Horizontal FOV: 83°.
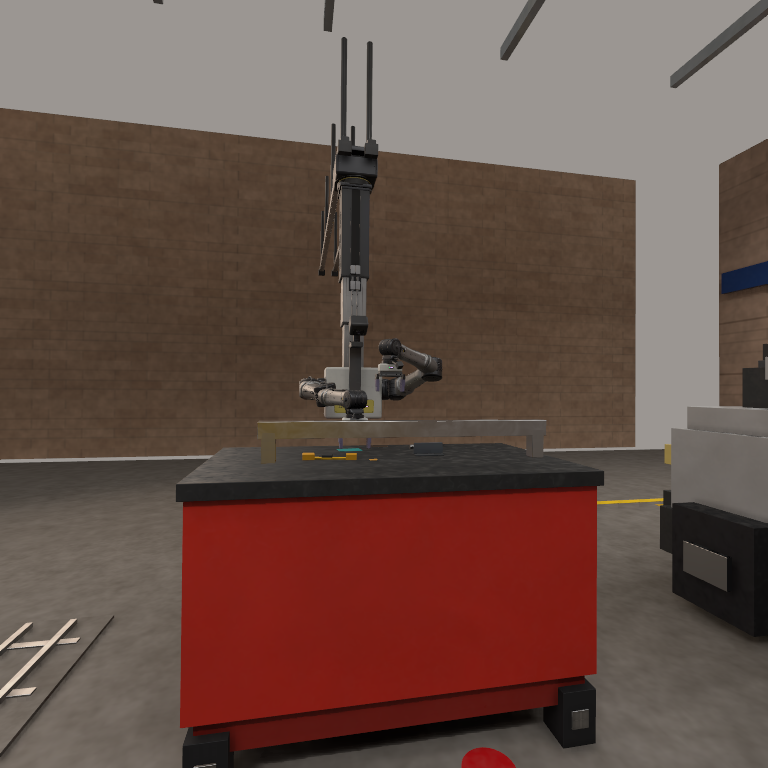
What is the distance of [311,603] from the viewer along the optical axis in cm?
127.3

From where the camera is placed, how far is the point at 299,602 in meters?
1.266

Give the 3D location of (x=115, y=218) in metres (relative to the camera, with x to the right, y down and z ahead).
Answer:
(-4.468, -2.754, 7.218)

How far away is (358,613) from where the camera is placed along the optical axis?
51.12 inches

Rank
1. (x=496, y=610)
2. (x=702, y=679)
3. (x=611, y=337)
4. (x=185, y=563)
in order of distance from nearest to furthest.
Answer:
(x=185, y=563), (x=496, y=610), (x=702, y=679), (x=611, y=337)

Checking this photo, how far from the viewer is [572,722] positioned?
1413 millimetres

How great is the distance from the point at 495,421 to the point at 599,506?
3691 millimetres

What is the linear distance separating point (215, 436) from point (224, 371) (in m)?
1.132

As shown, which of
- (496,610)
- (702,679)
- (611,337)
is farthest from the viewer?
(611,337)

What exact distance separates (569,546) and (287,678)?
3.160 feet

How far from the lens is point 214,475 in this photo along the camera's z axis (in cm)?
131.2

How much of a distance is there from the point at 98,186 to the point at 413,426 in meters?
8.307

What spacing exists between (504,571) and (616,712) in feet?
2.526

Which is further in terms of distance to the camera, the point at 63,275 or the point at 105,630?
the point at 63,275

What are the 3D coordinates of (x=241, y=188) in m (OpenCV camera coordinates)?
(-2.498, -3.428, 7.605)

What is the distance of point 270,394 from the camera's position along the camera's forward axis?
7.664m

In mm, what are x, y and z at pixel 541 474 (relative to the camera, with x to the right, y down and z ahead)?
(508, 292, 1400)

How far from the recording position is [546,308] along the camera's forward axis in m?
8.697

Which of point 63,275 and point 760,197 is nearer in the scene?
point 760,197

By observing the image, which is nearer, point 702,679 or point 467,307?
point 702,679

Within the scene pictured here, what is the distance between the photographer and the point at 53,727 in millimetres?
1482

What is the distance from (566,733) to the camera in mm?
1413

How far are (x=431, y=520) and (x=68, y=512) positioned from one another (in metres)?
4.136
